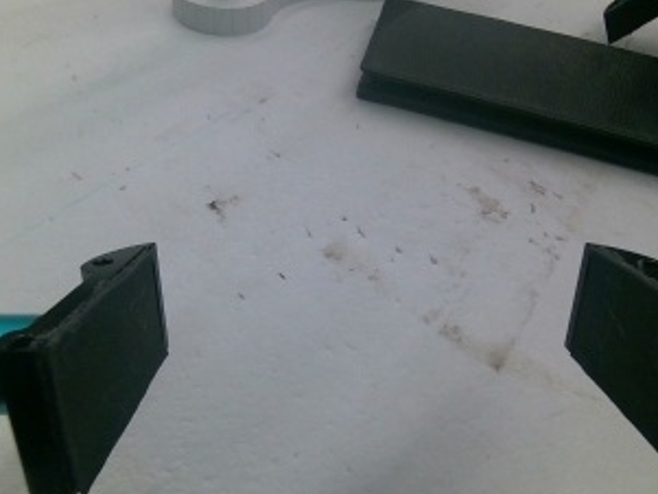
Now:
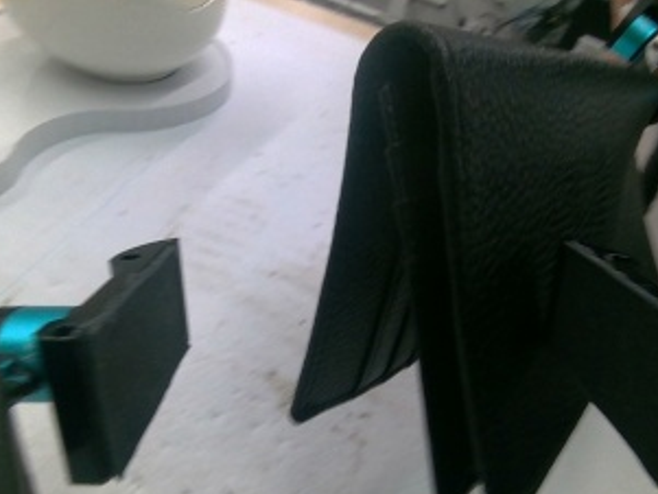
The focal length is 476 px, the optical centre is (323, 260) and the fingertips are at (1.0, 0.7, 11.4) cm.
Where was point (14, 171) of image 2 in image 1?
[268, 15]
